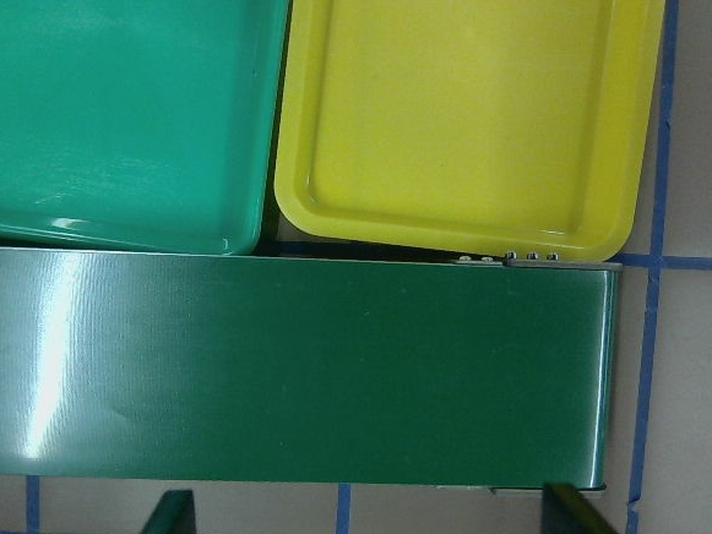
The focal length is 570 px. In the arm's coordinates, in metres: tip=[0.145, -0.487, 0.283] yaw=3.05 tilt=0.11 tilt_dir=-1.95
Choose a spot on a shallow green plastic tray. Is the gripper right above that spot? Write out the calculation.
Shallow green plastic tray: at (103, 123)
Where the gripper would land: (332, 379)
Offset right in the picture ≈ -0.164 m
Offset up in the picture ≈ 0.188 m
Picture right, in the arm's axes = (cos(yaw), sin(yaw)) = (cos(3.05), sin(3.05)) = (-0.996, 0.091)
Picture up, in the arm's axes = (-sin(yaw), cos(yaw)) = (-0.091, -0.996)
Move = offset right × picture right + offset up × picture up = -0.164 × (-0.996, 0.091) + 0.188 × (-0.091, -0.996) = (0.146, -0.202) m
Target = tip + move = (0.145, -0.487) + (0.146, -0.202) = (0.291, -0.689) m
Distance to move = √(0.146² + (-0.202)²) = 0.249 m
Lined up (within 0.02 m)? 0.249 ≥ 0.02, so no
